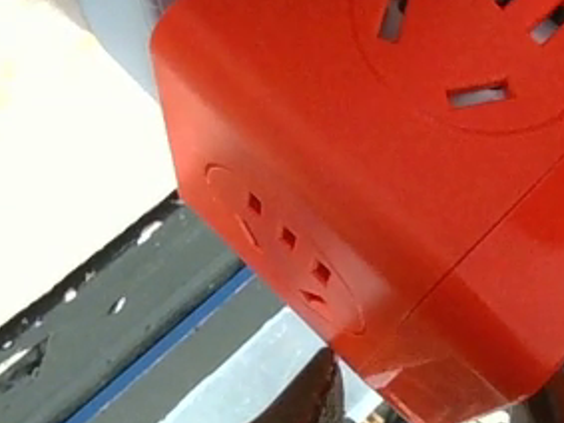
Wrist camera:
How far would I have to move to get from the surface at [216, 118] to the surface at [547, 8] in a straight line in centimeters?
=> 4.1
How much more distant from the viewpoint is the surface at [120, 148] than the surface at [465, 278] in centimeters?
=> 10.1
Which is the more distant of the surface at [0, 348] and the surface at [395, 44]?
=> surface at [0, 348]
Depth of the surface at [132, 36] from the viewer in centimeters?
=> 12.0
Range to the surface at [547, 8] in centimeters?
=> 9.9
